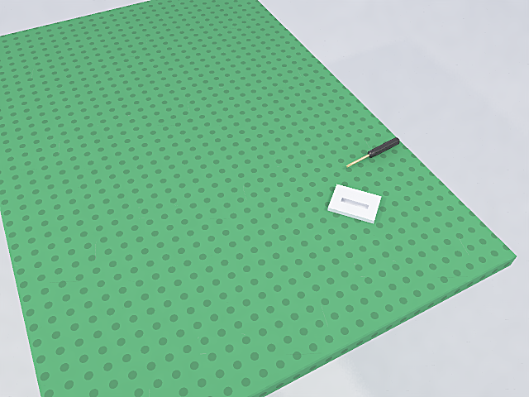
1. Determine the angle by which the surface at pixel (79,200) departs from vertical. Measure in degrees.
90 degrees.
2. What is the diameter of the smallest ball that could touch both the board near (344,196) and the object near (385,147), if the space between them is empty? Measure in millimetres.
45 mm.
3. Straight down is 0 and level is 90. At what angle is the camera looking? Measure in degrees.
40 degrees.
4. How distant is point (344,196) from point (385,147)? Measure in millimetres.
141 mm.
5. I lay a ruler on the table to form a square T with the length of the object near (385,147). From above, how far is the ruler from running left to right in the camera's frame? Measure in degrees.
56 degrees.
